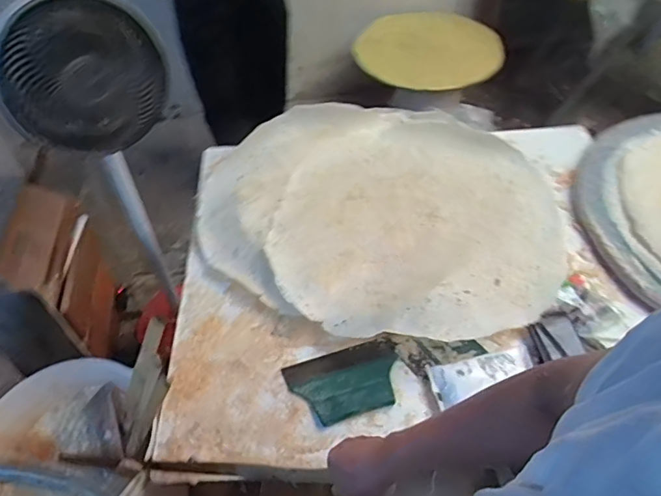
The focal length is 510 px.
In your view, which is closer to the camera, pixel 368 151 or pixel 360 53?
pixel 368 151

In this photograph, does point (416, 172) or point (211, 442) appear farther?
point (416, 172)

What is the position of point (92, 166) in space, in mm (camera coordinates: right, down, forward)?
(-558, -190, 1191)

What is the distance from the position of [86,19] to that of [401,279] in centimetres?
70.2

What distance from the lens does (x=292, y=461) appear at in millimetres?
762

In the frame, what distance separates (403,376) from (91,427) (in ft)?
1.777

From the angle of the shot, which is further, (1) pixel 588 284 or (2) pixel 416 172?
(2) pixel 416 172

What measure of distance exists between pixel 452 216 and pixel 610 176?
359 millimetres

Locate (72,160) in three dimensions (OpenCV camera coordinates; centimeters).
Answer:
(-59.7, -20.2, 117.7)

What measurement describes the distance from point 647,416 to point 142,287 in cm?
170.4

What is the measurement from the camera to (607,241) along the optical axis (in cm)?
100.3

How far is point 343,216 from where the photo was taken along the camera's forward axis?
1073 millimetres

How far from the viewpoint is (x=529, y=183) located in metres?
1.094

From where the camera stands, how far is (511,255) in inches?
37.56

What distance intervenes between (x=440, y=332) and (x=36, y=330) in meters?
0.984

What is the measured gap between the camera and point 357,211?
1.084m

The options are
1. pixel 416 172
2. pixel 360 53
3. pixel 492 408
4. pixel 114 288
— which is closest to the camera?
pixel 492 408

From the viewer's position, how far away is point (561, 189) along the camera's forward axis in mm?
1104

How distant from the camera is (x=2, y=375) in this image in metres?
0.952

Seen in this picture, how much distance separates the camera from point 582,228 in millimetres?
1033

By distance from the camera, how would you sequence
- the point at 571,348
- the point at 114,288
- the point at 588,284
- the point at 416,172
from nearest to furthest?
the point at 571,348, the point at 588,284, the point at 416,172, the point at 114,288

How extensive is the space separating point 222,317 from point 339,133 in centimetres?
53.3

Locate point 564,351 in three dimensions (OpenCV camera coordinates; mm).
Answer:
(396, 174, 861)
